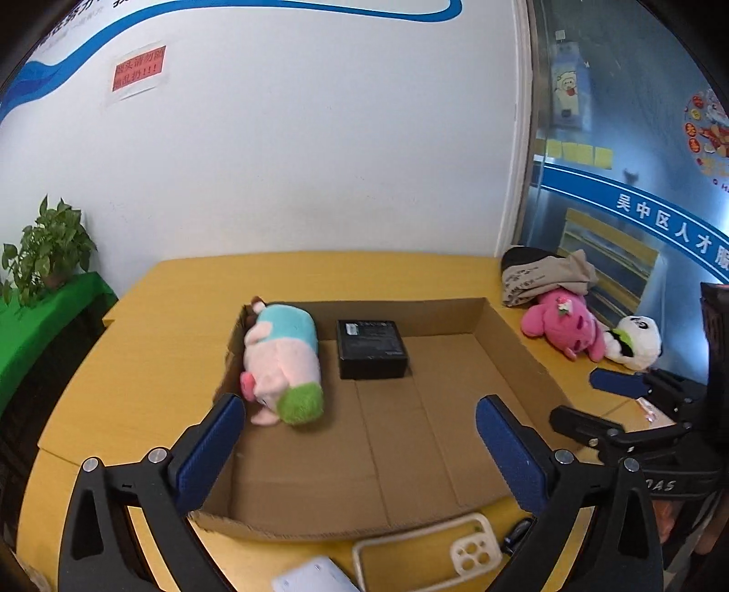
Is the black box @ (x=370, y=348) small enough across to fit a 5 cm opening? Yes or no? no
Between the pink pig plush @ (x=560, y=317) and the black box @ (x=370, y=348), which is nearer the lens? black box
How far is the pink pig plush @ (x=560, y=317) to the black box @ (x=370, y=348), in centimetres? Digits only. 42
